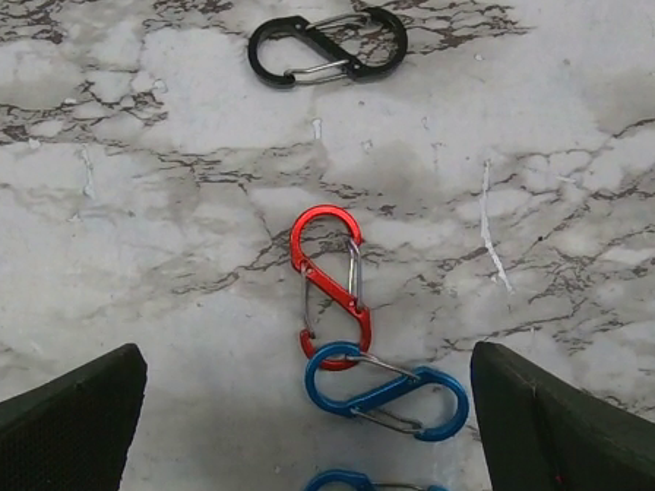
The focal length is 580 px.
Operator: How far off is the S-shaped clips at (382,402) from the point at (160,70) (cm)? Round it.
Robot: About 13 centimetres apart.
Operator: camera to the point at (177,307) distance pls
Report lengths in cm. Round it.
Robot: Roughly 18 centimetres.
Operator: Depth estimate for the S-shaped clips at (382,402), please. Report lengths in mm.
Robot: Looks like 171 millimetres.
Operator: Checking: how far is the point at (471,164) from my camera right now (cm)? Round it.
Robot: The camera is 19 centimetres from the point at (471,164).
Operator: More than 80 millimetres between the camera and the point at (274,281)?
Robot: Yes
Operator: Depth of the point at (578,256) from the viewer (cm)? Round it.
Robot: Maybe 19 centimetres.
